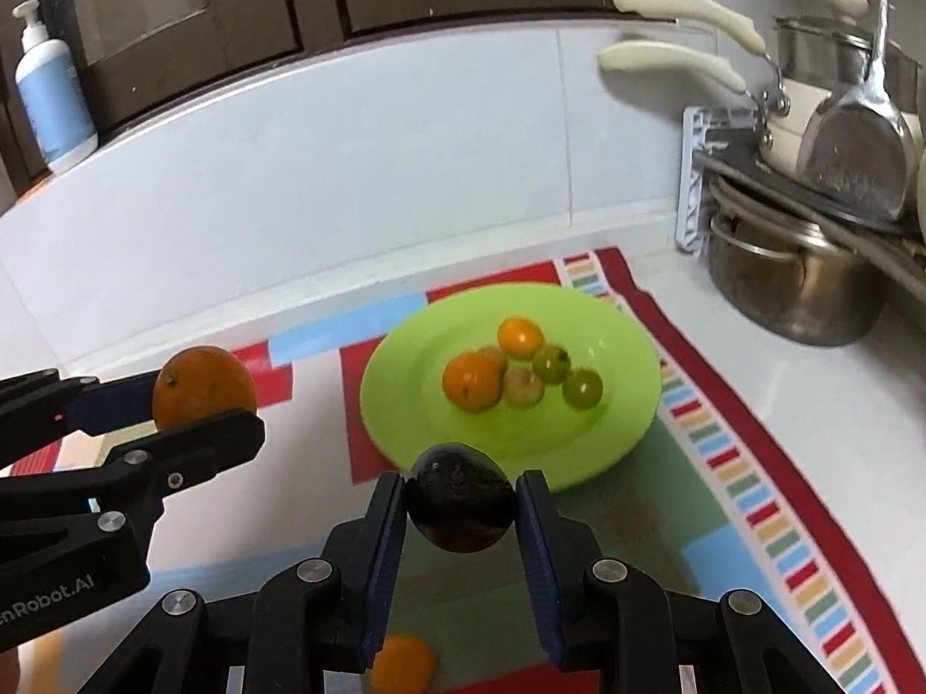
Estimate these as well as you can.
Q1. Would the camera flash's light be stronger by the time it reached the dark round fruit at 459,498 than at the smaller orange at 405,663?
A1. yes

Q2. Which fits the blank to make this false, farther from or closer to: 'the smaller orange at 405,663 is ___ the camera than the dark round fruit at 459,498'?
A2. closer to

